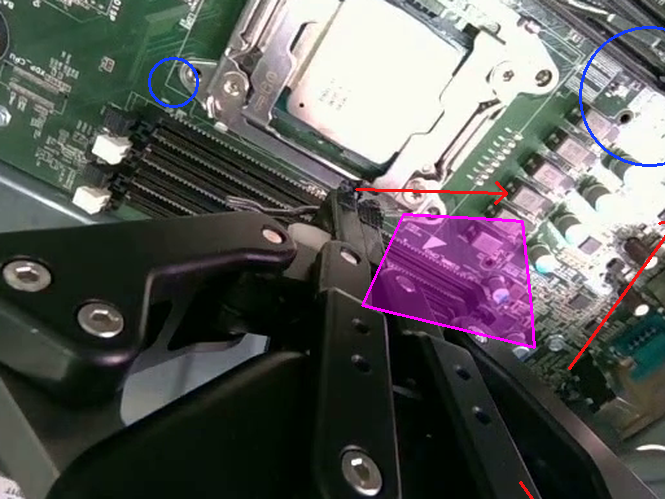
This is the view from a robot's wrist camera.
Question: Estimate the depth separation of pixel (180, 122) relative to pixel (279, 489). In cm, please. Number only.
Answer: 10.4

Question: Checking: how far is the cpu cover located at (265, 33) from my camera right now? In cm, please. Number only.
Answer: 14.9

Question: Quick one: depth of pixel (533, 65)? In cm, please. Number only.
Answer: 15.8

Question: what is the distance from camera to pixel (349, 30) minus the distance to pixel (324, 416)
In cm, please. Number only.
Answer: 7.9

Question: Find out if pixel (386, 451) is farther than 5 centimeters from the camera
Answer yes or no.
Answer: Yes.

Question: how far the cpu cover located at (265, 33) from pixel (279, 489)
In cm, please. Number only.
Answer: 12.7

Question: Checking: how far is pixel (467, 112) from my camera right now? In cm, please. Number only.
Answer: 16.2

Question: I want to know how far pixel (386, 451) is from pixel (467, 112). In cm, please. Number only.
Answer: 12.2

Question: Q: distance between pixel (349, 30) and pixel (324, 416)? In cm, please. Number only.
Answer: 11.6

